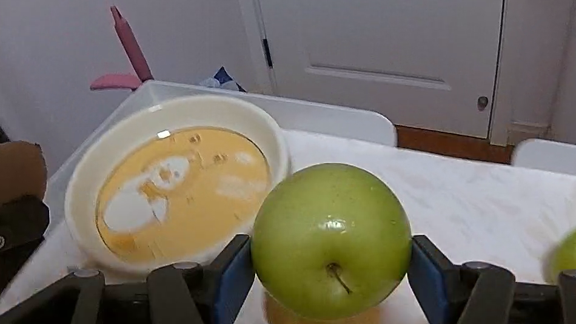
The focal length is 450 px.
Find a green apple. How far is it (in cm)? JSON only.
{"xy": [329, 236], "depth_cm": 11.5}
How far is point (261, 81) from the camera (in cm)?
160.5
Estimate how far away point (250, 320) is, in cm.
28.8
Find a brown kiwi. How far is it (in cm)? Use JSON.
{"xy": [6, 173], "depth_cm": 16.2}
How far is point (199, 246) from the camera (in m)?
0.334
